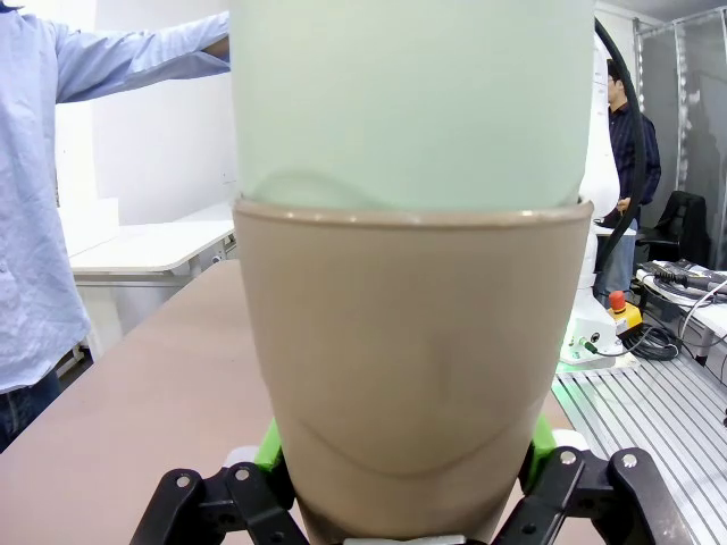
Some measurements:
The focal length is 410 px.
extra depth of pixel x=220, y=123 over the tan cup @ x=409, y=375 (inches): 115
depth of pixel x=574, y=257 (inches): 3
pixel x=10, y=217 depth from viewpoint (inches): 16
